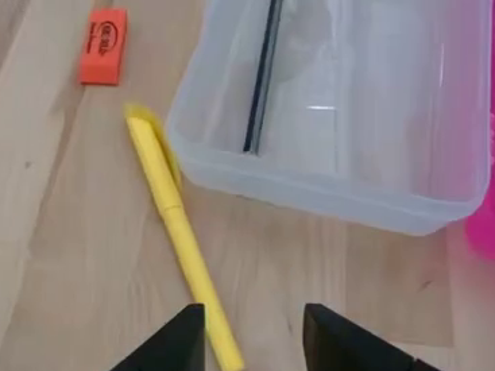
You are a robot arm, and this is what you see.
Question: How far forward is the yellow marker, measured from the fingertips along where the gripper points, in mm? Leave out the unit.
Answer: 86

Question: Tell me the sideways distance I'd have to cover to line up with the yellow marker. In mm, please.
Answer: left by 24

